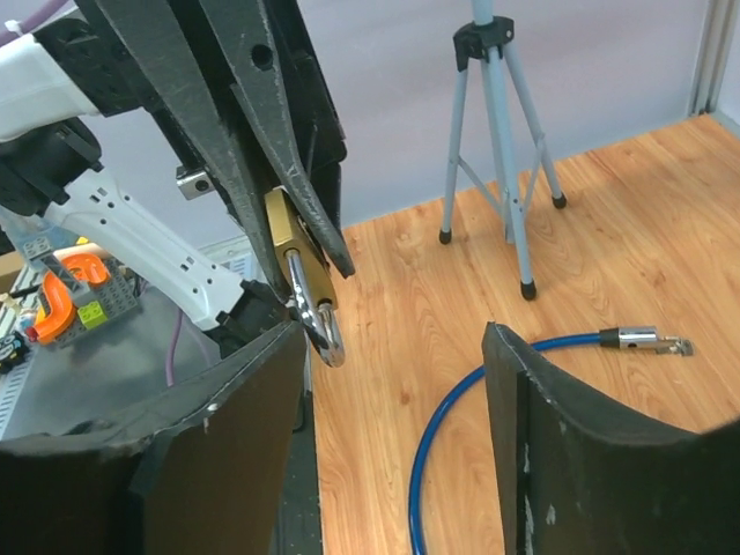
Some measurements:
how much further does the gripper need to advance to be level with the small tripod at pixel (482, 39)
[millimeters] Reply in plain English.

The gripper's remaining advance to be level with the small tripod is 404 mm.

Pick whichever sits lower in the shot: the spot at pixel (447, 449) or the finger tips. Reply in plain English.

In the shot, the spot at pixel (447, 449) appears lower than the finger tips.

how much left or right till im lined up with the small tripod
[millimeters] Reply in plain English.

Taken left-right from the claw, the small tripod is located 78 mm right.

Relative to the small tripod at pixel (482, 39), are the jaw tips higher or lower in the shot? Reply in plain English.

In the shot, the jaw tips appear lower than the small tripod at pixel (482, 39).

